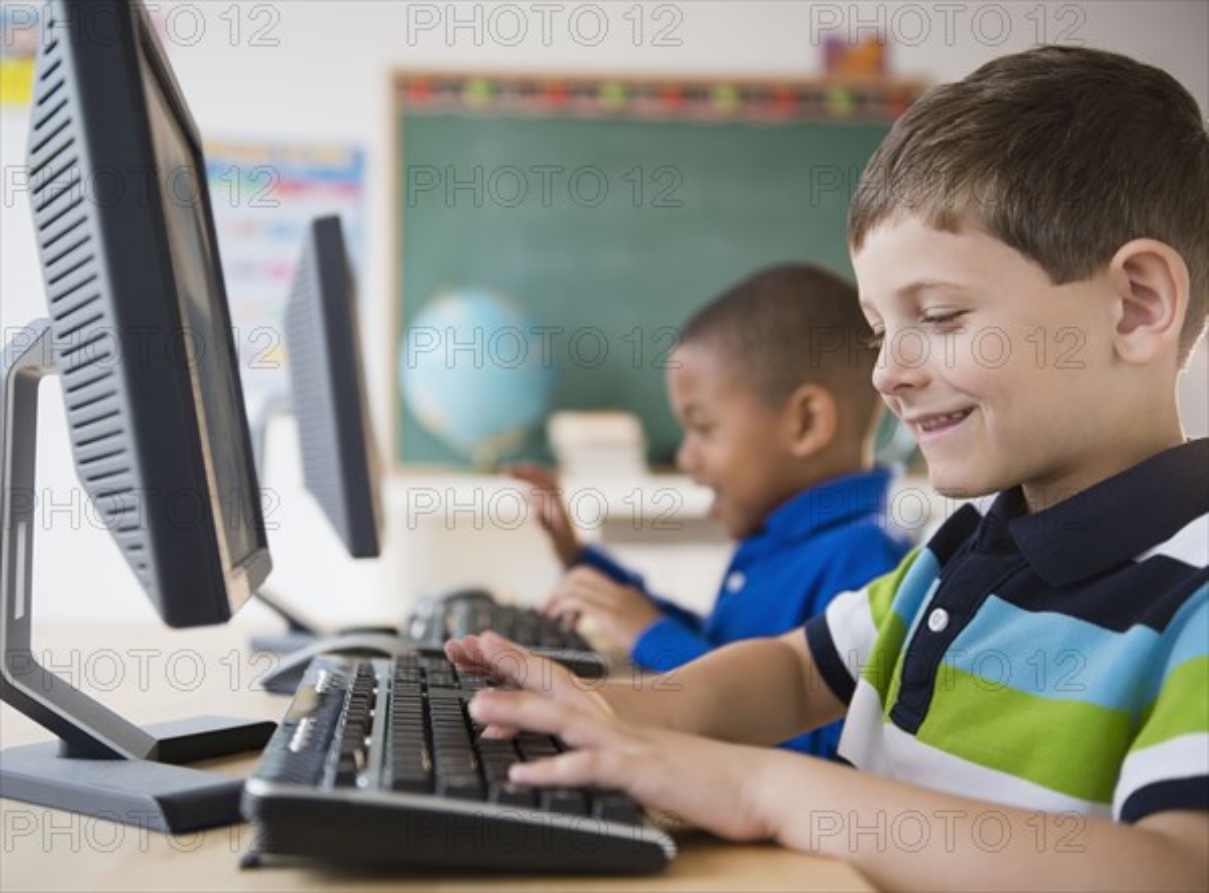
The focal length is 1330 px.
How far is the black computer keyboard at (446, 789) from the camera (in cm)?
53.8
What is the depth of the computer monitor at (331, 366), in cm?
142.1
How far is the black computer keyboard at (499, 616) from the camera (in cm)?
147.7
